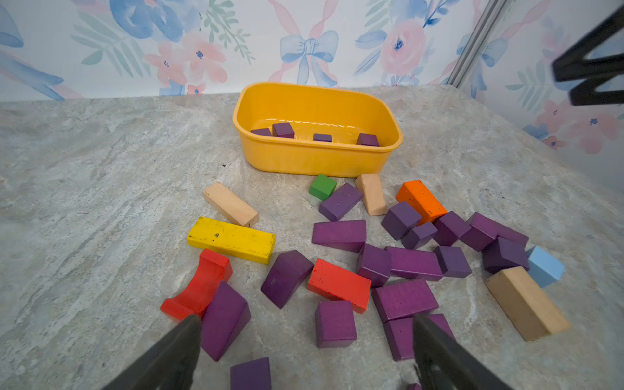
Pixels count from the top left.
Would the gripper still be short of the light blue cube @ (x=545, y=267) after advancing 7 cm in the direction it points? yes
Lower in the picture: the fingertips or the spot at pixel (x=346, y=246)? the fingertips
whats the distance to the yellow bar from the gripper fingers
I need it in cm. 16.3
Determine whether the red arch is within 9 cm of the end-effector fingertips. no
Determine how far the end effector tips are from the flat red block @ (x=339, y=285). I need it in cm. 13.1
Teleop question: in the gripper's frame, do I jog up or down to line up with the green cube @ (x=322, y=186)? down
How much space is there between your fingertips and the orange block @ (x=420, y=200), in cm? 24.8
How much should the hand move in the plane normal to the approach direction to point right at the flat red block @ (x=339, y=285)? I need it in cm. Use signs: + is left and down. -3.2, 8.3
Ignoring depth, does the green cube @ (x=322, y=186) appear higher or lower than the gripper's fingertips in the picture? higher
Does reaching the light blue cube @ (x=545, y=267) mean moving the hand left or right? right
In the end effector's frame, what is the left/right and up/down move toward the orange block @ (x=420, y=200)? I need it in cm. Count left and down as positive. -14.9, 4.5
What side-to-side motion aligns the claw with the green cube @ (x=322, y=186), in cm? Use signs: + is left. -2.0
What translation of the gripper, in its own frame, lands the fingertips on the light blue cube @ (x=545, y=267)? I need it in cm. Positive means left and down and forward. -26.6, 8.7, 12.3
